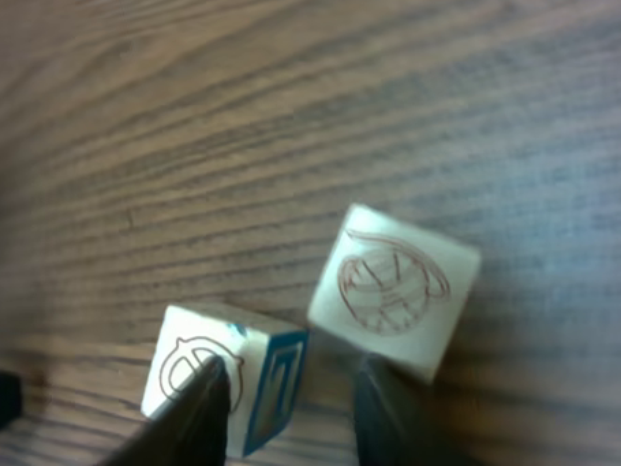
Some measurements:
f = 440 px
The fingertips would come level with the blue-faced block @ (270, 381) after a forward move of 1.1 cm.
